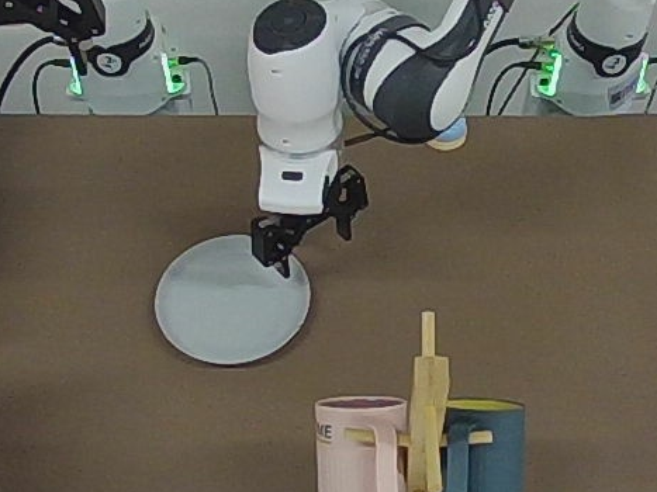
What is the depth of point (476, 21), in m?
0.80
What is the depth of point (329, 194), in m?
0.95
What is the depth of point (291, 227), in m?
0.98
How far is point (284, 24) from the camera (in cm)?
78.8
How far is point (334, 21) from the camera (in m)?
0.81
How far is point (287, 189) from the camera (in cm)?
86.7
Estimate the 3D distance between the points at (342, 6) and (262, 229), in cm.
26.3
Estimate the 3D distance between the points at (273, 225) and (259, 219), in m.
0.02
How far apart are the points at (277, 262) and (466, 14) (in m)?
0.37
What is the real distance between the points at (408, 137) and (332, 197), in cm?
14.6
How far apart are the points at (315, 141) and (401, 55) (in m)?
0.12
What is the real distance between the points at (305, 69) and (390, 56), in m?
0.08
